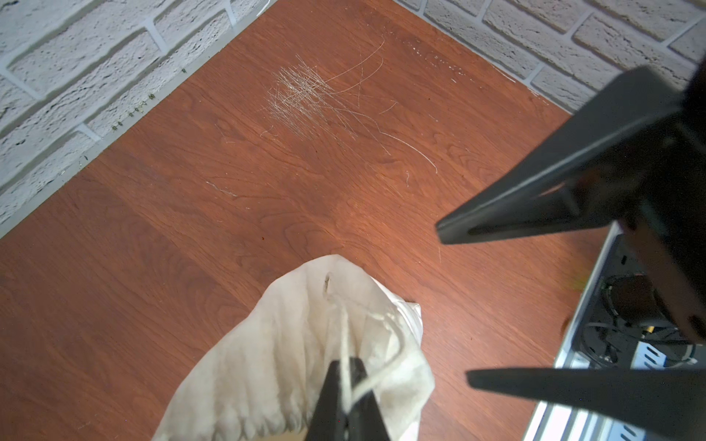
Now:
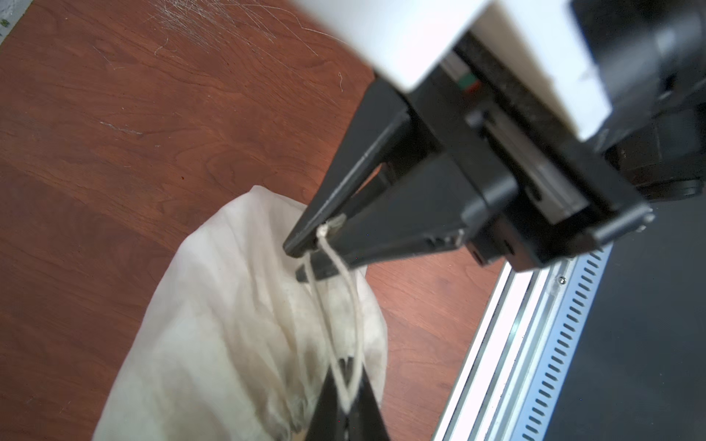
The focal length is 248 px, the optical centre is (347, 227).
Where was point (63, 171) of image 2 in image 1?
[168, 216]
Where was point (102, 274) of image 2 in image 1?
[177, 314]
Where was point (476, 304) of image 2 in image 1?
[520, 411]
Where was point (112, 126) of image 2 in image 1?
[215, 186]
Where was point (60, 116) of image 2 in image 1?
[177, 172]
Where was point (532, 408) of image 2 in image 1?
out of view
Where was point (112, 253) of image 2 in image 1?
[190, 295]
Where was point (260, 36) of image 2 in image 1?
[345, 133]
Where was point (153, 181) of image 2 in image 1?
[238, 237]
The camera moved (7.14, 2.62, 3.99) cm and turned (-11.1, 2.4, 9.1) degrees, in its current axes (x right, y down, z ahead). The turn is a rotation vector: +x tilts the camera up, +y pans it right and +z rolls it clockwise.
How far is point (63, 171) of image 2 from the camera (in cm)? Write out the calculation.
Same point in image 1: (168, 216)
Lens distortion: small
Without the rotation = (168, 216) rotated by (11.1, -2.4, -9.1) degrees = (145, 197)
Parallax in x = 145 - 63 = 82 px
Pixels from centre = 145 - 347 = -202 px
Depth = (focal length · move right - pixels from centre · move ahead) / parallax = (248 · 7.14 - (-202) · 3.99) / 82 = (1770.72 - (-805.98)) / 82 = 2576.7 / 82 = 31.4 cm
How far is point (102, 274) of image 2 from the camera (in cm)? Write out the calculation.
Same point in image 1: (177, 314)
Lens distortion: small
Without the rotation = (177, 314) rotated by (11.1, -2.4, -9.1) degrees = (184, 290)
Parallax in x = 184 - 102 = 82 px
Pixels from centre = 184 - 347 = -163 px
Depth = (focal length · move right - pixels from centre · move ahead) / parallax = (248 · 7.14 - (-163) · 3.99) / 82 = (1770.72 - (-650.37)) / 82 = 2421.09 / 82 = 29.5 cm
